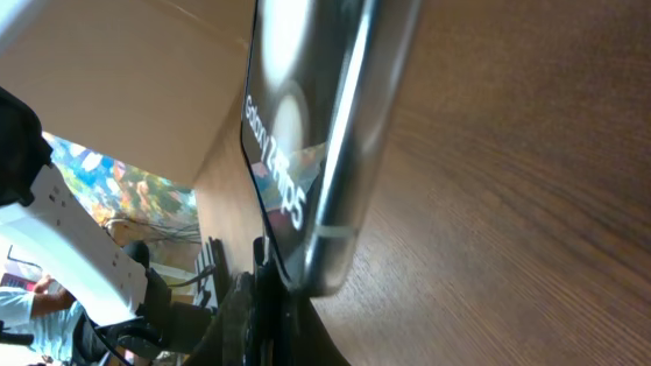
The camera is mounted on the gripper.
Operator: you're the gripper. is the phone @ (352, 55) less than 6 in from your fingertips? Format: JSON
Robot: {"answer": true}
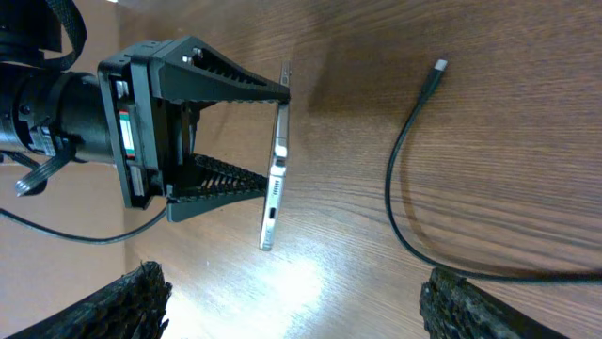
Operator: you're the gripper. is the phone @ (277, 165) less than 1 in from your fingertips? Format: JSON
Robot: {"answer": false}
